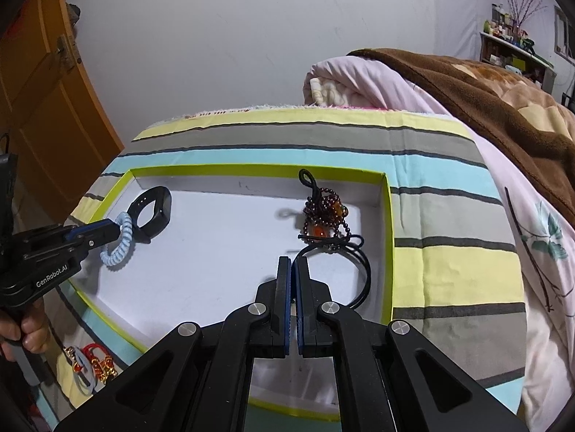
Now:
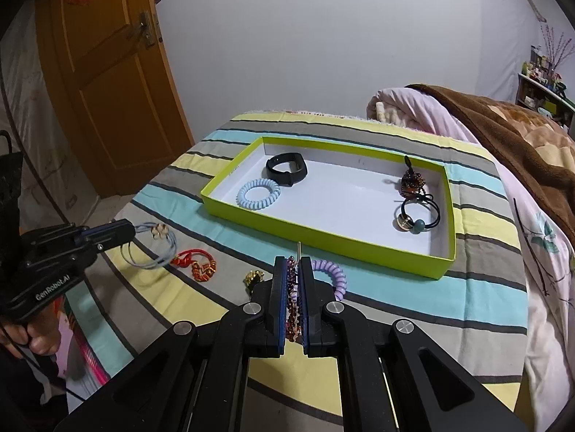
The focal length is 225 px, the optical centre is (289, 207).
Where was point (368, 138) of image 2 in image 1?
[274, 135]
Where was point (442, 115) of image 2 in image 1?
[392, 81]
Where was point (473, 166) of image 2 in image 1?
[442, 153]
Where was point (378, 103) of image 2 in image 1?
[313, 80]
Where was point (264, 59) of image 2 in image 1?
[193, 54]
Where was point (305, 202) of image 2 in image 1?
[161, 269]
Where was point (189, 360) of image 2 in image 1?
on the gripper
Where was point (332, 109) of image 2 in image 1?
[276, 95]
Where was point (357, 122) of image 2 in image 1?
[265, 112]
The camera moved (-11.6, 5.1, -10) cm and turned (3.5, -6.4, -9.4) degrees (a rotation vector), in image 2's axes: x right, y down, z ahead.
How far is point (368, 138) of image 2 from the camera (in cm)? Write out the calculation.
Same point in image 1: (274, 135)
Lens distortion: too large to triangulate
Depth ≈ 36.9 cm
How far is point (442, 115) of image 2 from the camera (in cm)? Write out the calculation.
Same point in image 1: (392, 81)
Lens distortion: too large to triangulate
Depth ≈ 45.0 cm
